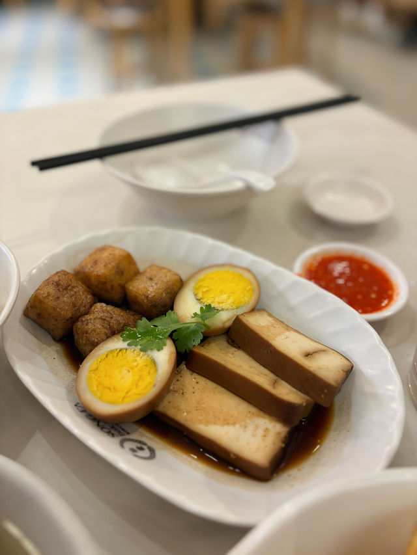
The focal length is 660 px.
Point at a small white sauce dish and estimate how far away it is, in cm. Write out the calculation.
Pixel: (369, 257)
Edge pixels: (309, 248), (407, 295)
Size in the image = √((407 − 309)² + (295 − 248)²) = 109 px
Actual size ≈ 7.3 cm
Depth = focal length × actual size ÷ size in the image = 660 × 7.3 ÷ 109 = 44.2 cm
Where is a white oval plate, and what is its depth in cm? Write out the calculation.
Pixel: (163, 460)
Edge pixels: (6, 327), (401, 428)
Size in the image = √((401 − 6)² + (428 − 327)²) = 408 px
Actual size ≈ 21.5 cm
Depth = focal length × actual size ÷ size in the image = 660 × 21.5 ÷ 408 = 34.8 cm
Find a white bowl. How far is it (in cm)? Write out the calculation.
Pixel: (197, 158)
Edge pixels: (103, 160), (295, 158)
Size in the image = √((295 − 103)² + (160 − 158)²) = 192 px
Actual size ≈ 15.6 cm
Depth = focal length × actual size ÷ size in the image = 660 × 15.6 ÷ 192 = 53.6 cm
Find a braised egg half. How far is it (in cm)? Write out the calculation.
Pixel: (124, 380)
Edge pixels: (77, 394), (176, 362)
Size in the image = √((176 − 77)² + (394 − 362)²) = 104 px
Actual size ≈ 5.5 cm
Depth = focal length × actual size ÷ size in the image = 660 × 5.5 ÷ 104 = 34.9 cm
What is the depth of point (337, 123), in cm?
66.9
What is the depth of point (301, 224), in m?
0.512
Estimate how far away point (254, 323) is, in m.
0.378
